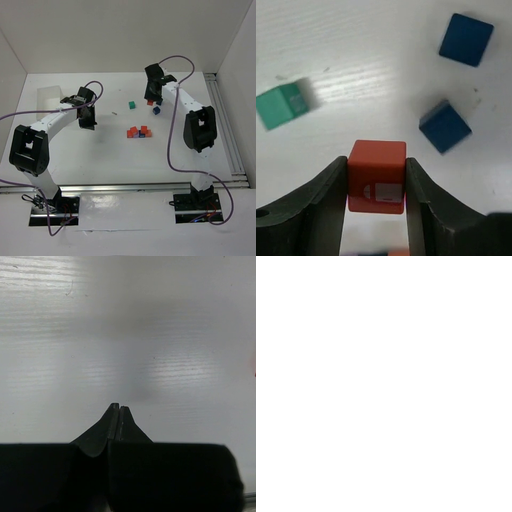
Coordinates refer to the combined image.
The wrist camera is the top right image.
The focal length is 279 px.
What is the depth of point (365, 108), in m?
0.244
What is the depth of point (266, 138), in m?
0.264
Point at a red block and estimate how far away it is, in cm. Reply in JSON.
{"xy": [376, 165], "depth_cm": 13.3}
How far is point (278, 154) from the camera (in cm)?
26.7
